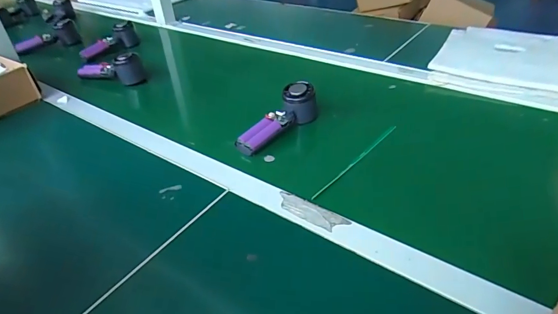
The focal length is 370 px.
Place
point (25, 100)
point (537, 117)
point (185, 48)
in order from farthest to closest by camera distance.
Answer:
point (185, 48) > point (25, 100) > point (537, 117)

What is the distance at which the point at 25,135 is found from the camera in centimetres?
70.7

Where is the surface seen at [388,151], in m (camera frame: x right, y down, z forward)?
(0.221, -0.012, 0.756)

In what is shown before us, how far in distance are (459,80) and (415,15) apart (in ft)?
2.141

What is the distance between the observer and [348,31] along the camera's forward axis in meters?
0.954

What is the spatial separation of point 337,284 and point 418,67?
0.458 m

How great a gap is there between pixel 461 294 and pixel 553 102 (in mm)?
433

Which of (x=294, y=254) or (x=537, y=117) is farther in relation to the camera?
(x=537, y=117)

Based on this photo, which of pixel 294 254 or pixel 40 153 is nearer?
pixel 294 254

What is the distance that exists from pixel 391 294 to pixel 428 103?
15.19 inches

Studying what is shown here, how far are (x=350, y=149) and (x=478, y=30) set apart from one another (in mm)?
424

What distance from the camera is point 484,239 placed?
2.448 ft

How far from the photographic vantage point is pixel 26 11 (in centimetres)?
127.5

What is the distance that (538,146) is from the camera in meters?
0.632

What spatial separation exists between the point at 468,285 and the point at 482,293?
0.013 m

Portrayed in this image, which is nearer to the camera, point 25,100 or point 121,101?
point 25,100

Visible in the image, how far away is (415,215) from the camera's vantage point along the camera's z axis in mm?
780

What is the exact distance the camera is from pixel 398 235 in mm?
795

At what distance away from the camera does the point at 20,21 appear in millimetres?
1282

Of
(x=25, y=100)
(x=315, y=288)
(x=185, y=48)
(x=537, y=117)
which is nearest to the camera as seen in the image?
(x=315, y=288)

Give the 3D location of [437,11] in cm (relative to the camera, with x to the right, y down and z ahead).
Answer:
(50.8, -46.4, 119.1)

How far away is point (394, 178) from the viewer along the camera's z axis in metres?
0.770

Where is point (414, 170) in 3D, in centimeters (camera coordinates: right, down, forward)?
(27.3, 2.7, 75.2)
